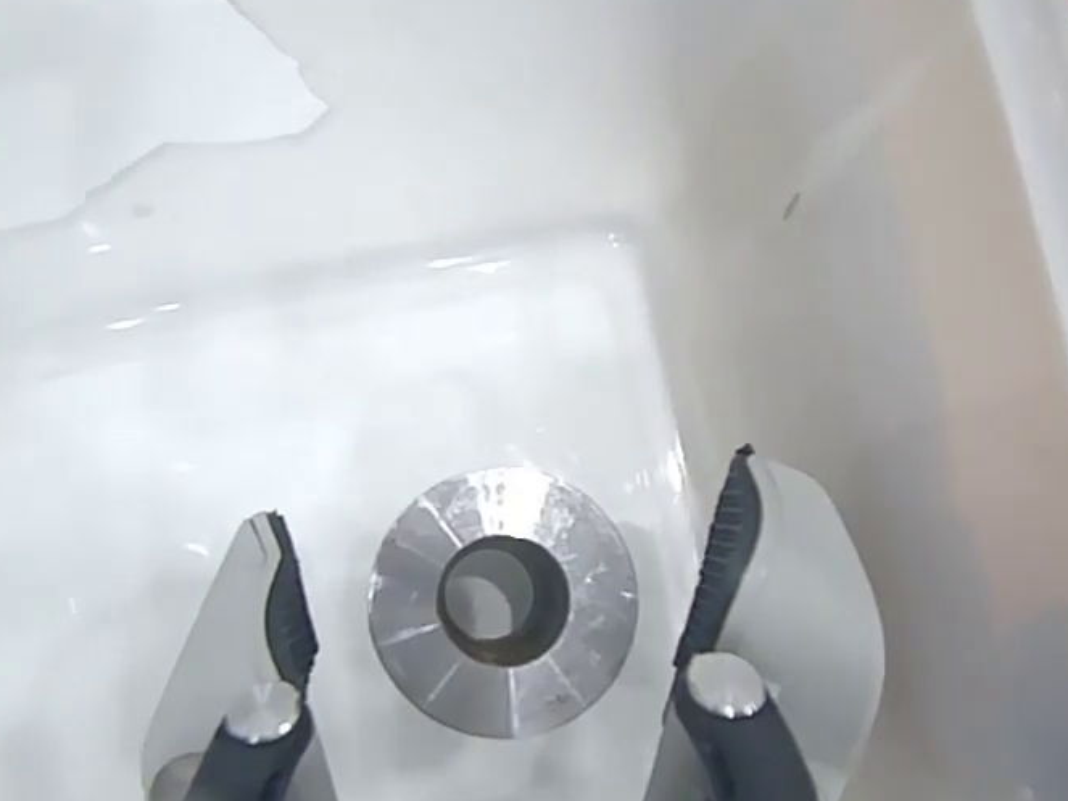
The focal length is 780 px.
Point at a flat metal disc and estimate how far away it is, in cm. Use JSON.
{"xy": [569, 663], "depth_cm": 10.7}
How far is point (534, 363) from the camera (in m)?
0.164
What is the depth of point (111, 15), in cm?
8.9
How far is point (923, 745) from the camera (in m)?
0.101
